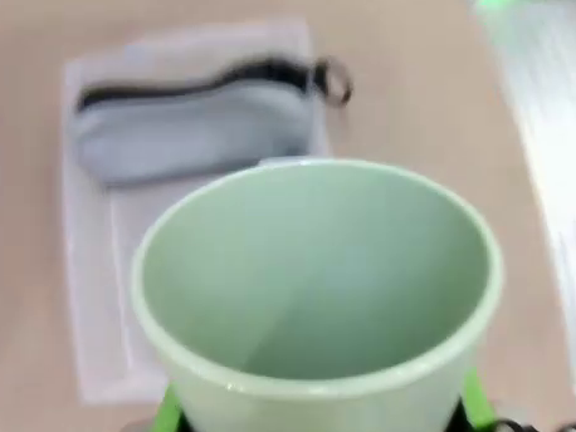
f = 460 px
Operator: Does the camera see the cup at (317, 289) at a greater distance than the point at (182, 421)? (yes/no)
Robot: yes
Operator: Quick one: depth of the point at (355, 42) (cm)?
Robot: 45 cm
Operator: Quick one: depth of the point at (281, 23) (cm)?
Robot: 46 cm
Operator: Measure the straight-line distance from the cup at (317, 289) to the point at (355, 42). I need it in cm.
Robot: 38 cm
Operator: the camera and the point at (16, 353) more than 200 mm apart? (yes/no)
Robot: yes
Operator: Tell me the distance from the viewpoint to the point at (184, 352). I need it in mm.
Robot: 77 mm
